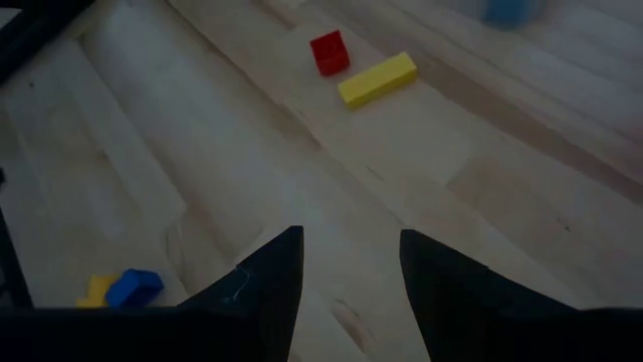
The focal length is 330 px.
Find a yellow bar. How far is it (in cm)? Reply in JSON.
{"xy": [392, 74], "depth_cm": 30.4}
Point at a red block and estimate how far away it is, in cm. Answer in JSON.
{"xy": [329, 48], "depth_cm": 32.3}
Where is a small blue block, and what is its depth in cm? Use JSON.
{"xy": [137, 288], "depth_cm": 28.4}
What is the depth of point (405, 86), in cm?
31.2
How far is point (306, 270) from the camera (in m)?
0.279
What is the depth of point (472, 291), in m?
0.065
